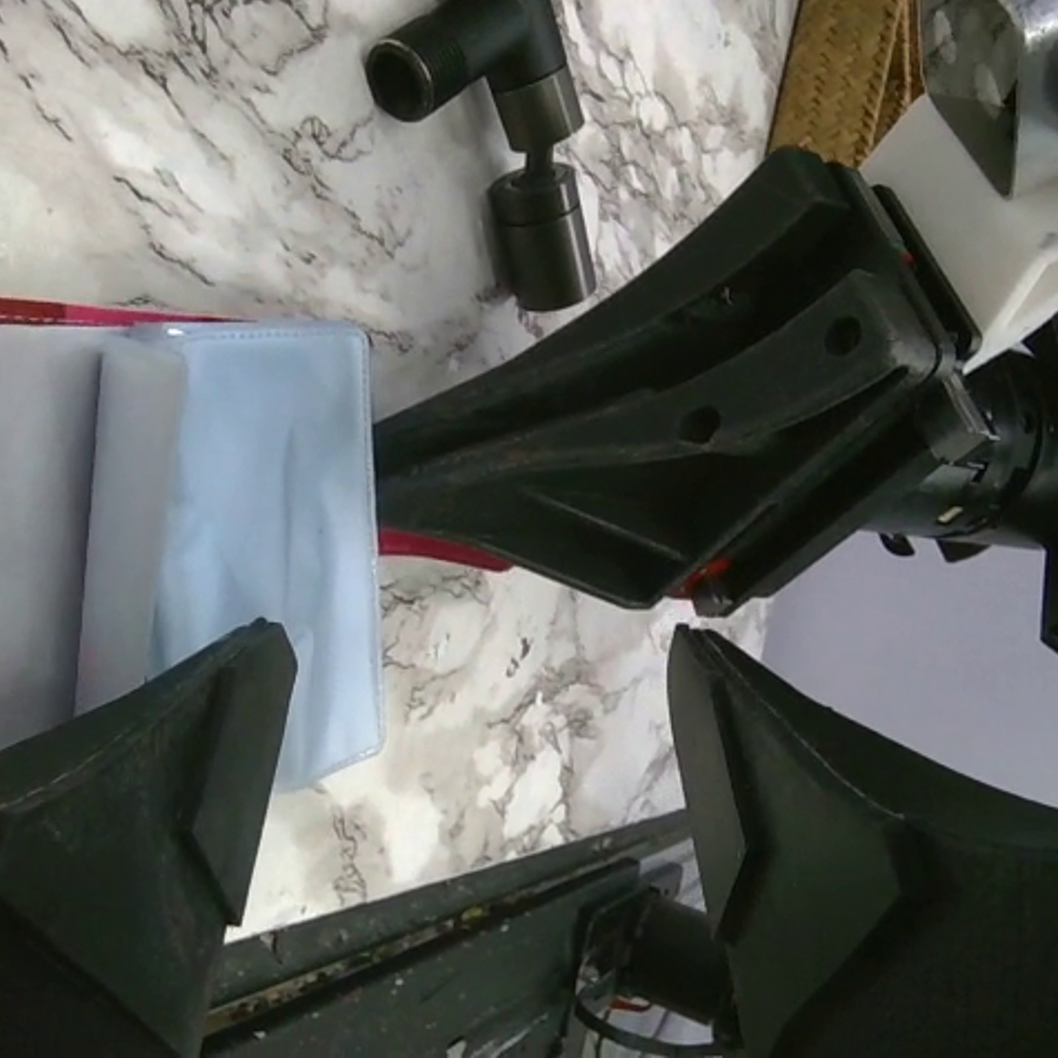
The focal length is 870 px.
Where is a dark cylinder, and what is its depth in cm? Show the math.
Location: (541, 230)
Endpoints: (529, 170), (556, 308)
Apparent size = sqrt((556 - 529)**2 + (308 - 170)**2) = 141 px
True size ~ 4.3 cm
Distance from the camera = focal length * true size / apparent size = 870 * 4.3 / 141 = 26.5 cm
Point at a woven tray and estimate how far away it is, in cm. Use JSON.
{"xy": [852, 78], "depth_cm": 52.0}
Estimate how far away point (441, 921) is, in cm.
34.7
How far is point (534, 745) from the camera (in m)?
0.385
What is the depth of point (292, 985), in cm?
26.8
